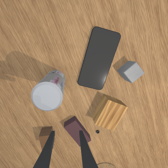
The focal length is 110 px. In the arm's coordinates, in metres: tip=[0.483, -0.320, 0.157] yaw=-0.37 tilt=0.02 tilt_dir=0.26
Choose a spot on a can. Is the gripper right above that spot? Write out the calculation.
Can: at (49, 91)
Where the gripper would land: (67, 93)
Offset right in the picture ≈ -0.027 m
Offset up in the picture ≈ 0.057 m
Picture right, in the arm's axes = (cos(yaw), sin(yaw)) = (cos(-0.37), sin(-0.37)) = (0.932, -0.362)
Picture up, in the arm's axes = (-sin(yaw), cos(yaw)) = (0.362, 0.932)
Move = offset right * picture right + offset up * picture up = -0.027 * (0.932, -0.362) + 0.057 * (0.362, 0.932) = (-0.005, 0.063) m
Target = tip + move = (0.483, -0.320) + (-0.005, 0.063) = (0.478, -0.257) m
Length of the move = sqrt((-0.005)^2 + 0.063^2) = 0.063 m
Lined up (within 0.02 m)? 0.063 >= 0.02, so no
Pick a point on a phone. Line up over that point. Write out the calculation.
Phone: at (98, 57)
Where the gripper would land: (67, 93)
Offset right in the picture ≈ 0.084 m
Offset up in the picture ≈ 0.102 m
Picture right, in the arm's axes = (cos(yaw), sin(yaw)) = (cos(-0.37), sin(-0.37)) = (0.932, -0.362)
Picture up, in the arm's axes = (-sin(yaw), cos(yaw)) = (0.362, 0.932)
Move = offset right * picture right + offset up * picture up = 0.084 * (0.932, -0.362) + 0.102 * (0.362, 0.932) = (0.115, 0.065) m
Target = tip + move = (0.483, -0.320) + (0.115, 0.065) = (0.598, -0.255) m
Length of the move = sqrt(0.115^2 + 0.065^2) = 0.132 m
Lined up to begin with (within 0.02 m)? 0.132 >= 0.02, so no
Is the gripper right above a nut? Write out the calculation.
Nut: at (97, 132)
Where the gripper would land: (67, 93)
Offset right in the picture ≈ 0.095 m
Offset up in the picture ≈ -0.138 m
Picture right, in the arm's axes = (cos(yaw), sin(yaw)) = (cos(-0.37), sin(-0.37)) = (0.932, -0.362)
Picture up, in the arm's axes = (-sin(yaw), cos(yaw)) = (0.362, 0.932)
Move = offset right * picture right + offset up * picture up = 0.095 * (0.932, -0.362) + (-0.138) * (0.362, 0.932) = (0.039, -0.163) m
Target = tip + move = (0.483, -0.320) + (0.039, -0.163) = (0.522, -0.483) m
Length of the move = sqrt(0.039^2 + (-0.163)^2) = 0.168 m
Lined up (within 0.02 m)? 0.168 >= 0.02, so no
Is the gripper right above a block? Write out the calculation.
Block: at (74, 129)
Where the gripper would land: (67, 93)
Offset right in the picture ≈ 0.018 m
Offset up in the picture ≈ -0.104 m
Picture right, in the arm's axes = (cos(yaw), sin(yaw)) = (cos(-0.37), sin(-0.37)) = (0.932, -0.362)
Picture up, in the arm's axes = (-sin(yaw), cos(yaw)) = (0.362, 0.932)
Move = offset right * picture right + offset up * picture up = 0.018 * (0.932, -0.362) + (-0.104) * (0.362, 0.932) = (-0.021, -0.103) m
Target = tip + move = (0.483, -0.320) + (-0.021, -0.103) = (0.462, -0.423) m
Length of the move = sqrt((-0.021)^2 + (-0.103)^2) = 0.105 m
Lined up (within 0.02 m)? 0.105 >= 0.02, so no
